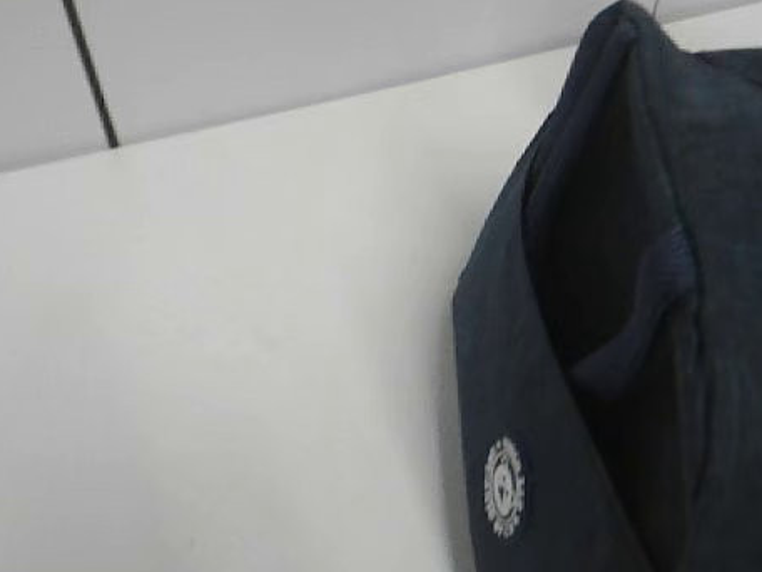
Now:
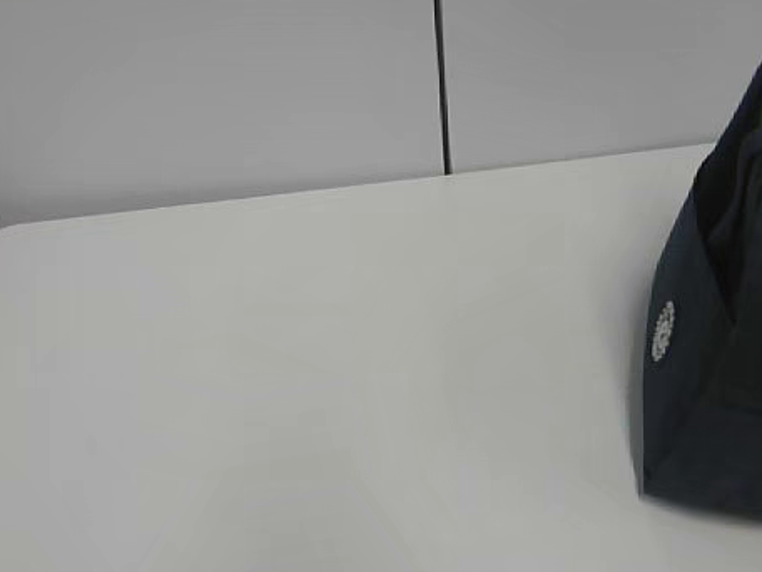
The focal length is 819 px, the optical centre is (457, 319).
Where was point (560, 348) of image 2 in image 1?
[336, 460]
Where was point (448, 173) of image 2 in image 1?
[115, 145]
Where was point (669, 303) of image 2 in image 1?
[507, 444]
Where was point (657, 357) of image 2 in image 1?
[499, 526]
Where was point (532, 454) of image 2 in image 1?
out of view
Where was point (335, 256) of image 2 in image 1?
out of view
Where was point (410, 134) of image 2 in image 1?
[34, 98]
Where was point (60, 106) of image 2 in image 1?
out of view
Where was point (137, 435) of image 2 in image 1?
out of view
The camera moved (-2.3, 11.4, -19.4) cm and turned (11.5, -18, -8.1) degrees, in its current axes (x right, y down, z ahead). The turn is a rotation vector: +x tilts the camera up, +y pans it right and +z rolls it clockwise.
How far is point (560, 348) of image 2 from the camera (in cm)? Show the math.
In image 1: (336, 460)
Lens distortion: small
With the camera's turn undone = (336, 460) rotated by (-11.5, 18, 8.1) degrees = (564, 637)
Parallax in y = 637 − 348 = 289 px
Pixels from centre = 637 − 319 = 318 px
Depth = (focal length × move down − pixels from centre × move ahead) / parallax = (819 × 11.4 − 318 × (-19.4)) / 289 = (9336.6 − (-6169.2)) / 289 = 15505.8 / 289 = 53.7 cm
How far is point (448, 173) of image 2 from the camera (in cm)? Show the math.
In image 1: (115, 145)
Lens distortion: small
With the camera's turn undone = (115, 145) rotated by (-11.5, 18, 8.1) degrees = (408, 294)
Parallax in y = 294 − 173 = 121 px
Pixels from centre = 294 − 319 = -25 px
Depth = (focal length × move down − pixels from centre × move ahead) / parallax = (819 × 11.4 − (-25) × (-19.4)) / 121 = (9336.6 − 485) / 121 = 8851.6 / 121 = 73.2 cm
